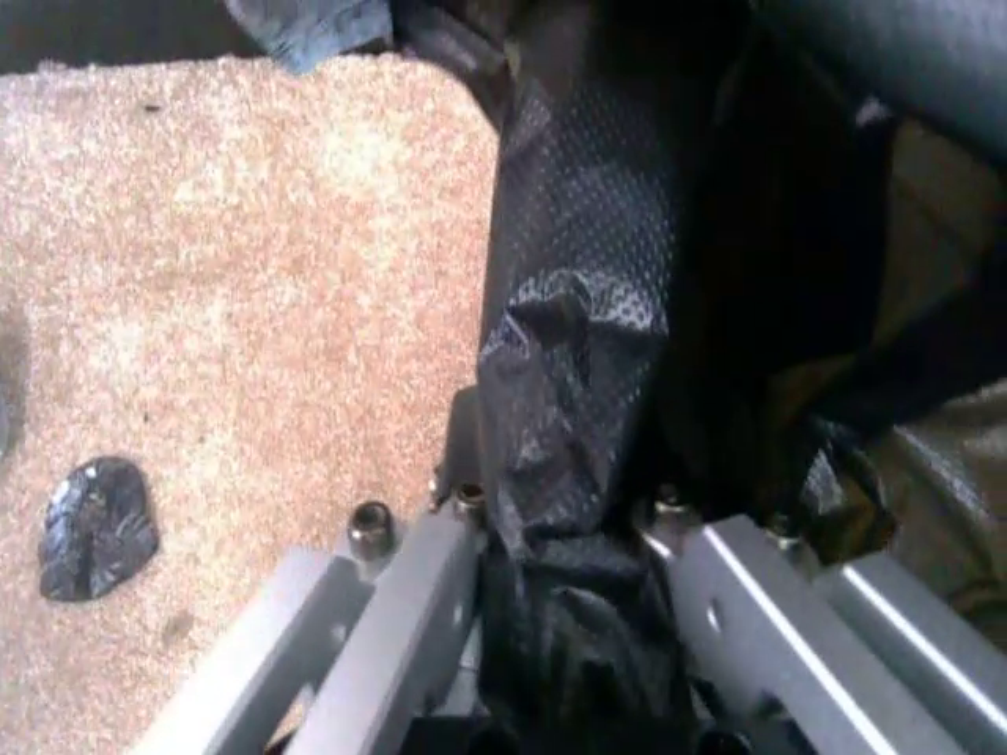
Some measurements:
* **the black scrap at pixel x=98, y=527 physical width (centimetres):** 6.5
